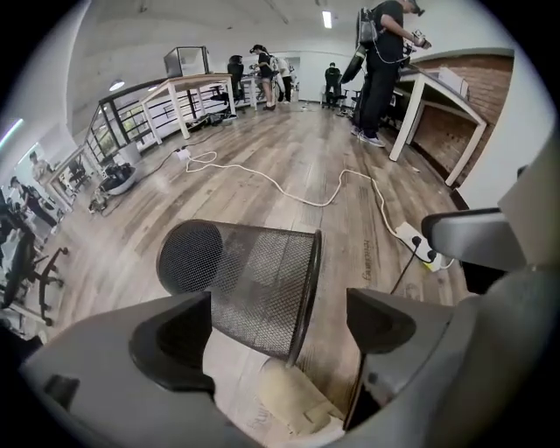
how far away is the spot at pixel column 185, row 218 from the spot at pixel column 347, row 280
a) 139 centimeters
b) 64 centimeters
b
how far away is the spot at pixel column 356, row 134 from the spot at pixel column 202, row 199
a) 114 centimeters
b) 160 centimeters
b
how far away is the spot at pixel column 380, row 144 from the spot at pixel column 328, row 116
a) 82 centimeters
b) 24 centimeters
c) 44 centimeters
d) 150 centimeters
d
Which lies at the greater depth: the spot at pixel column 328, row 116 or the spot at pixel column 202, row 199?
a) the spot at pixel column 202, row 199
b) the spot at pixel column 328, row 116
b
Given the spot at pixel column 356, row 134 and the spot at pixel column 185, row 218, return the one closer to the camera.
a) the spot at pixel column 356, row 134
b) the spot at pixel column 185, row 218
b
Estimate depth: the spot at pixel column 347, row 280.
a) 34 centimeters
b) 139 centimeters
c) 69 centimeters
a
how far away is the spot at pixel column 388, row 258 from the camera in this shot
a) 21 centimeters
b) 37 centimeters
b
